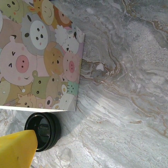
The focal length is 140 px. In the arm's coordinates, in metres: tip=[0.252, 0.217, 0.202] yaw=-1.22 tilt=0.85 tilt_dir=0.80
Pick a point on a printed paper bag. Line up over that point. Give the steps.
Printed paper bag: pixel (35, 59)
Where the gripper would land: (149, 129)
Error right in the image ≈ -0.140 m
Error up in the image ≈ 0.112 m
Image right, in the arm's axes = (cos(yaw), sin(yaw)) = (cos(-1.22), sin(-1.22)) = (0.344, -0.939)
Image up, in the arm's axes = (-sin(yaw), cos(yaw)) = (0.939, 0.344)
Move = error right · image right + error up · image up = -0.140 · (0.344, -0.939) + 0.112 · (0.939, 0.344) = (0.057, 0.170) m
Target = tip + move = (0.252, 0.217) + (0.057, 0.170) = (0.309, 0.387) m
Distance to move = √(0.057² + 0.170²) = 0.179 m
Lined up before the move (within 0.02 m)? 0.179 ≥ 0.02, so no
